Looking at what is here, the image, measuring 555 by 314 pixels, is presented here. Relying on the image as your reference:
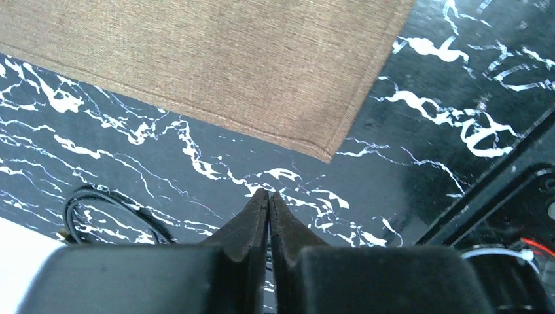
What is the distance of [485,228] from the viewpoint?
232 mm

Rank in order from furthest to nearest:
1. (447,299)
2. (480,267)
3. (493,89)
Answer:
(480,267), (493,89), (447,299)

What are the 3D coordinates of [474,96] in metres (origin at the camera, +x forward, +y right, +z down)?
(0.180, 0.130, -0.041)

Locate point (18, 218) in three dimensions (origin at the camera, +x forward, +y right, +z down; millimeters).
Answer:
(404, -367, 86)

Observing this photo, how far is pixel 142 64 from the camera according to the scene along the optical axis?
0.223 meters

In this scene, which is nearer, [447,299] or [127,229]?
[447,299]

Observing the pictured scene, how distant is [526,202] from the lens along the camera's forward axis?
0.212 metres

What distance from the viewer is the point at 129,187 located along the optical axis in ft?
1.012

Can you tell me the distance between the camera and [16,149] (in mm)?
318

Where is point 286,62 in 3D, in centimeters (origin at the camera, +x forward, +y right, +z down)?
(19.6, 1.0, -6.7)

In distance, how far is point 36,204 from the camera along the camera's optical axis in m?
0.373

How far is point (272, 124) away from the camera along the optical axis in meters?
0.224

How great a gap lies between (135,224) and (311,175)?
0.765ft

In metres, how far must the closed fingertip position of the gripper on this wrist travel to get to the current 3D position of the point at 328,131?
0.090

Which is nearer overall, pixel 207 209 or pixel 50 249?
pixel 207 209

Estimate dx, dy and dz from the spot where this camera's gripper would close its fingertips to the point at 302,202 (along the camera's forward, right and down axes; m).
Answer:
(0.113, 0.030, 0.022)

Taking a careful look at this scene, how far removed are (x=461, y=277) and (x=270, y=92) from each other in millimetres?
192

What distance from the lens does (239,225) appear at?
0.305 feet

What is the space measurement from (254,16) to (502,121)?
0.579 feet

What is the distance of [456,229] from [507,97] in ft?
0.394

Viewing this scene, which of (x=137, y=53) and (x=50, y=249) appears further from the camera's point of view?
(x=50, y=249)

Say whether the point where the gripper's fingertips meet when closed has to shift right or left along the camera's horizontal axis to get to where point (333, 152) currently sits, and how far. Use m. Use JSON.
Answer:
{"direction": "right", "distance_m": 0.051}

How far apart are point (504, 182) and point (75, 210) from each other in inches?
17.86

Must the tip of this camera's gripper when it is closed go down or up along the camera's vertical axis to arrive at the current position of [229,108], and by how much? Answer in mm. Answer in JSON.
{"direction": "up", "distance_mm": 59}

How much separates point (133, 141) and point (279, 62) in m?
0.164

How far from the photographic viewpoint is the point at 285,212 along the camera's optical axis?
0.354ft

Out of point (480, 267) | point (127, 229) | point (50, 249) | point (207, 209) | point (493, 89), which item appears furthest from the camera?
point (50, 249)
